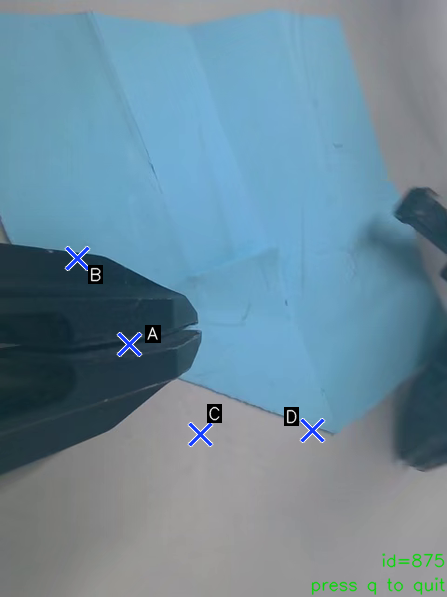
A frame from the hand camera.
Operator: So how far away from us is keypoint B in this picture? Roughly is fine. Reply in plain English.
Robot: That's 63 mm.
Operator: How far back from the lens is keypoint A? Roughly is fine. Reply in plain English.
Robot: 66 mm.
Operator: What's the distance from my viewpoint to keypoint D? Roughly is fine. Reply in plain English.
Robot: 126 mm.
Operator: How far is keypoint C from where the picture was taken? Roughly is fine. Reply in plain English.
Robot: Roughly 106 mm.
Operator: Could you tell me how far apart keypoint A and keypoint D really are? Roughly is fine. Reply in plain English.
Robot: Best guess: 86 mm.
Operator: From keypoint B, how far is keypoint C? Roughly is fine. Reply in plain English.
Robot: Roughly 67 mm in a straight line.
